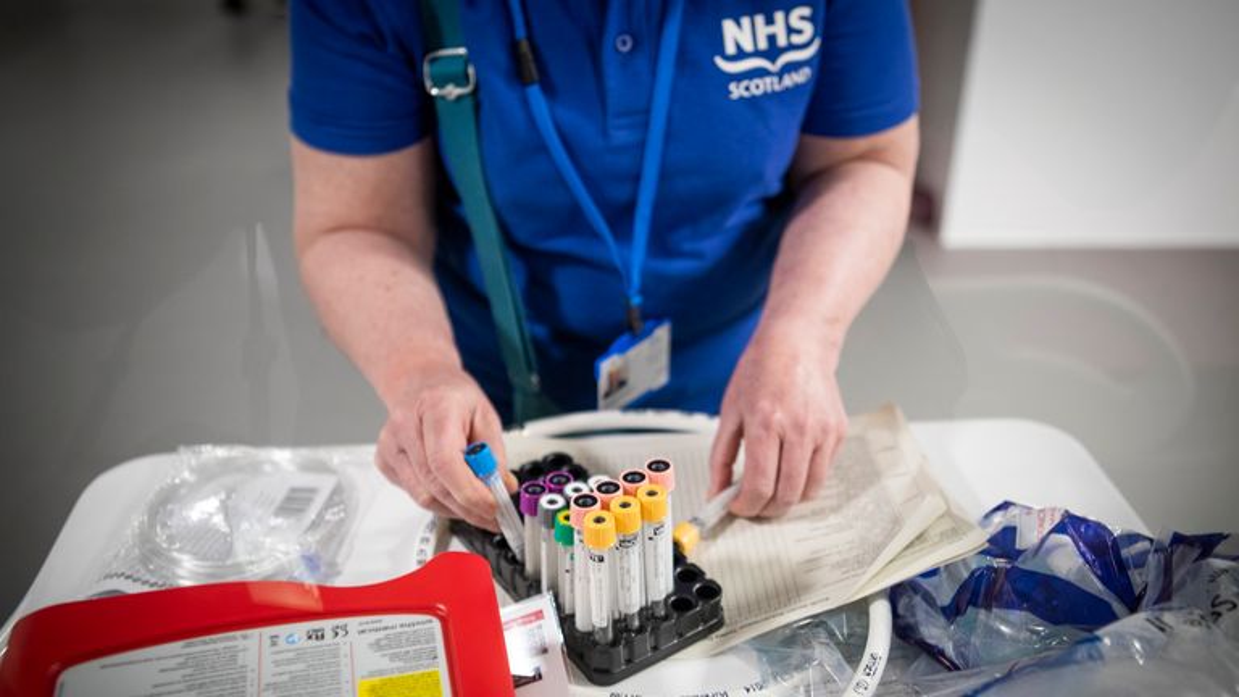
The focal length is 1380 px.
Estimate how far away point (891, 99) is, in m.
1.205
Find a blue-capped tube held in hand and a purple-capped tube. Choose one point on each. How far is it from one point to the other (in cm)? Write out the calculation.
Blue-capped tube held in hand: at (500, 496), depth ≈ 96.8 cm
Purple-capped tube: at (531, 528), depth ≈ 93.7 cm
Gap in the image plane ≈ 3.0 cm
Depth gap = 96.8 - 93.7 = 3.1 cm
Straight-line distance = √(gap in the image plane² + depth gap²) = √(3.0² + 3.1²) = 4.3 cm
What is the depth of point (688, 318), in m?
1.334
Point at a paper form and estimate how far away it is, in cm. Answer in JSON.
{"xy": [815, 536], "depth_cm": 102.5}
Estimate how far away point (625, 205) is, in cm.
120.3
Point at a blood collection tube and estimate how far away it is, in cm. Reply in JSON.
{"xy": [579, 559], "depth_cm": 88.1}
